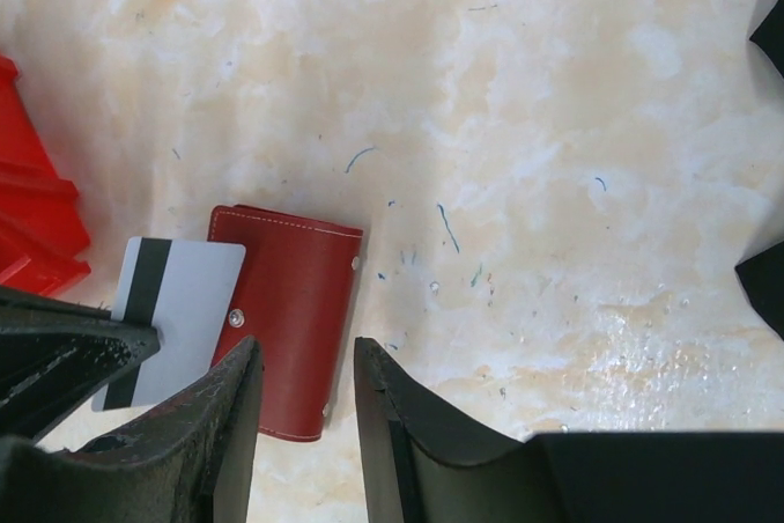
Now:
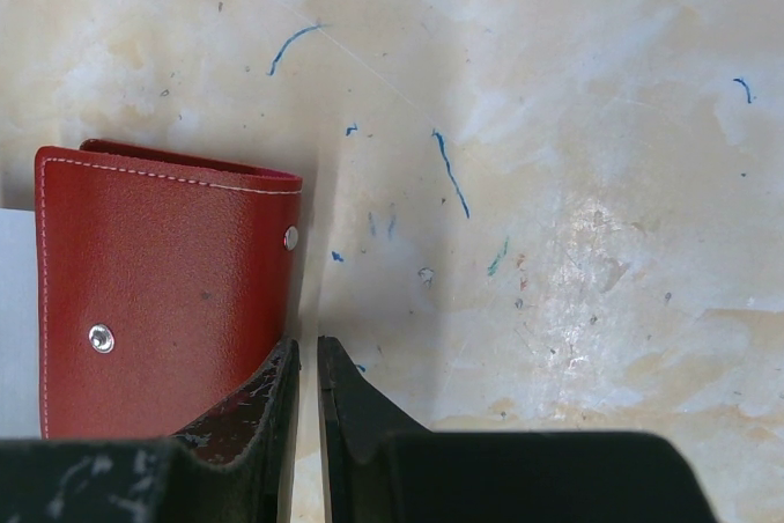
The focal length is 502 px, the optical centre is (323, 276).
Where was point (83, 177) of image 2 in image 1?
[239, 223]
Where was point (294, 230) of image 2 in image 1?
[357, 259]
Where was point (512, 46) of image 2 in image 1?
[479, 160]
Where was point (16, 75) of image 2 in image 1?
[195, 171]
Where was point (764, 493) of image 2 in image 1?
[647, 424]
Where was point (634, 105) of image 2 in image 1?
[546, 191]
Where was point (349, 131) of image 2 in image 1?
[390, 203]
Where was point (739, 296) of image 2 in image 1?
[615, 297]
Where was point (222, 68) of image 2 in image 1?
[319, 169]
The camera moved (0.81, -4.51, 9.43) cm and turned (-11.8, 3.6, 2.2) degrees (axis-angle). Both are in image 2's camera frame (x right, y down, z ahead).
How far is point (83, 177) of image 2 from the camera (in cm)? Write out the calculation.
Match in image 1: (239, 223)
Lens distortion: small
Corrected for the turn = (239, 223) rotated by (11.8, -3.6, -2.2) degrees = (197, 117)
Shift in x = 197 − 83 = 114 px
Pixels from centre = 197 − 323 = -126 px
Depth = (focal length × move right − pixels from centre × move ahead) ÷ shift = (502 × 0.81 − (-126) × 9.43) ÷ 114 = (406.62 − (-1188.18)) ÷ 114 = 1594.8 ÷ 114 = 14.0 cm
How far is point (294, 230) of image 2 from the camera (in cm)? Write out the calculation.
Match in image 1: (357, 259)
Lens distortion: small
Corrected for the turn = (357, 259) rotated by (11.8, -3.6, -2.2) degrees = (323, 153)
Shift in y = 153 − 230 = -77 px
Pixels from centre = 153 − 276 = -123 px
Depth = (focal length × move down − pixels from centre × move ahead) ÷ shift = (502 × (-4.51) − (-123) × 9.43) ÷ (-77) = (-2264.02 − (-1159.89)) ÷ (-77) = -1104.13 ÷ (-77) = 14.3 cm
